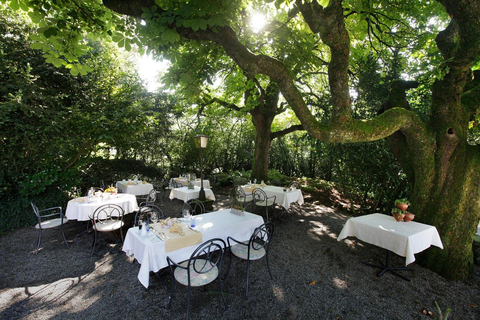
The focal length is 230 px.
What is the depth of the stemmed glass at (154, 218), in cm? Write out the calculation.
Edge pixels: (154, 211), (154, 224)
Actual span ≈ 21.8 cm
Span in pixels = 224 − 211 = 13 px
Distance = focal length × actual span / span in pixels = 230 × 21.8 / 13 = 385.7 cm
